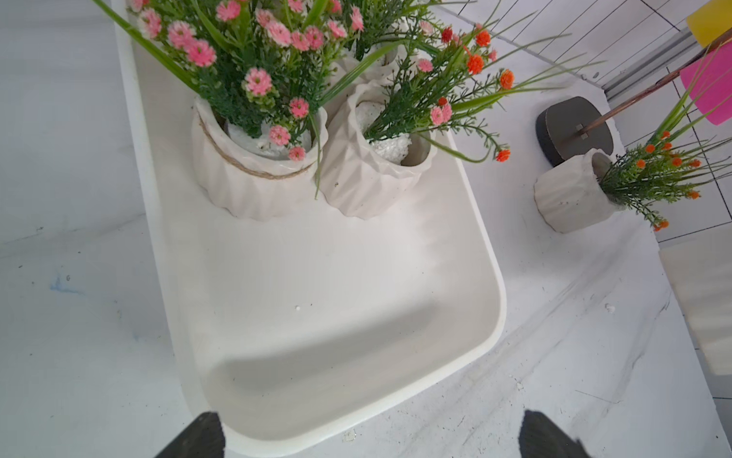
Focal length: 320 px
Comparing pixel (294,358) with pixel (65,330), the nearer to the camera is pixel (65,330).
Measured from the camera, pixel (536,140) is 53 centimetres away.
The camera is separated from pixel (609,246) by 54 centimetres.
